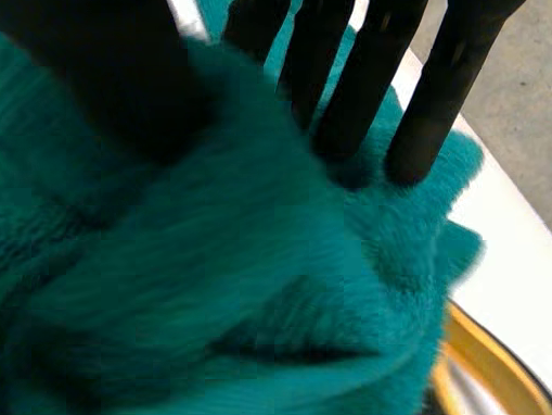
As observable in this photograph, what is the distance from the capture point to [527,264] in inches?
17.09

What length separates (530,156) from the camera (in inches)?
25.55

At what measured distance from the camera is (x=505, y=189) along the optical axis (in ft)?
1.94

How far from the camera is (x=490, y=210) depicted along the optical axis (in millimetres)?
466

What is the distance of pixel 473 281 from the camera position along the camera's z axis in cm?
31.8

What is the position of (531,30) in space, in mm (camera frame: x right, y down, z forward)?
(402, -277, 657)

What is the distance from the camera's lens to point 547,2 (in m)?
0.64

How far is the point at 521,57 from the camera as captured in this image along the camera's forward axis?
2.186 feet

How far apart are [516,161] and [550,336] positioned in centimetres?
39.0

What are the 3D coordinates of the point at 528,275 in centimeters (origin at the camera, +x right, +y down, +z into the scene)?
(24.2, 6.5, 41.3)

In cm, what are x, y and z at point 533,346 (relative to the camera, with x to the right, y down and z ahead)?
(18.7, 10.1, 31.7)

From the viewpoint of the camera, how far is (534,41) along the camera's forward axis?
0.65m

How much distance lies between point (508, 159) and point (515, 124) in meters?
0.06

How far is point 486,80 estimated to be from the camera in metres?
0.70
